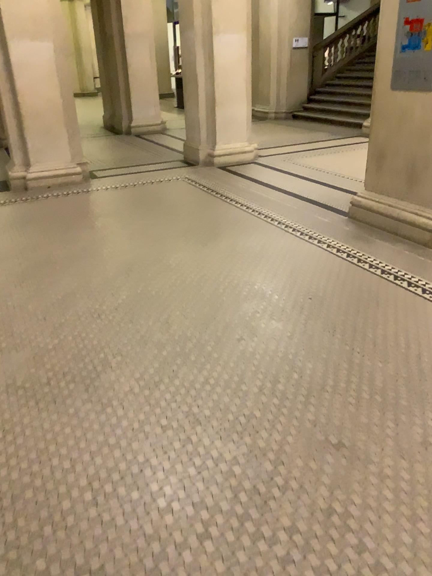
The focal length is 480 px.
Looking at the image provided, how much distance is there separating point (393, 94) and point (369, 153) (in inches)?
21.3

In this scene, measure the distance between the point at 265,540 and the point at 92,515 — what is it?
0.62 meters

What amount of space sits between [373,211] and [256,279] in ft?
5.34

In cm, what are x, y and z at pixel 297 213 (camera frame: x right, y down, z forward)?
(83, -69, 487)

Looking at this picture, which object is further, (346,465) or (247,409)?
(247,409)

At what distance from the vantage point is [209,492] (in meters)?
1.78

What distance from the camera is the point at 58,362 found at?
2.60m

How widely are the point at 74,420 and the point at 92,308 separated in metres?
1.10

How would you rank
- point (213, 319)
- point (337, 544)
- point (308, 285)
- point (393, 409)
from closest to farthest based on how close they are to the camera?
point (337, 544), point (393, 409), point (213, 319), point (308, 285)

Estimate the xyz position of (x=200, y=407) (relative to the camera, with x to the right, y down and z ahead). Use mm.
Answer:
(-69, 582, 2221)

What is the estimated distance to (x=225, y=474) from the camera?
1855mm

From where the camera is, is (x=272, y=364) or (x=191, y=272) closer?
(x=272, y=364)

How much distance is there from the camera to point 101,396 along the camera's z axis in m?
2.32

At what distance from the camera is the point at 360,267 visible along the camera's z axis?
12.0ft

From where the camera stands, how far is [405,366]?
8.06ft

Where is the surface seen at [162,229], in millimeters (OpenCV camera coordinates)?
(-508, -500, 4586)

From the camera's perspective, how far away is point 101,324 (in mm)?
2961

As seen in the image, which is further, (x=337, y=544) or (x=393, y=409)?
(x=393, y=409)

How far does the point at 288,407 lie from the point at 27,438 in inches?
45.7

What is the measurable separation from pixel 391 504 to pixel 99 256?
2.96 m

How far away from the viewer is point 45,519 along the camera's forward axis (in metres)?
1.70

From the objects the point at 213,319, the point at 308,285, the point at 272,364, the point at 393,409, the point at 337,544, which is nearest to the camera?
the point at 337,544

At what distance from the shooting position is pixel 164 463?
6.29ft
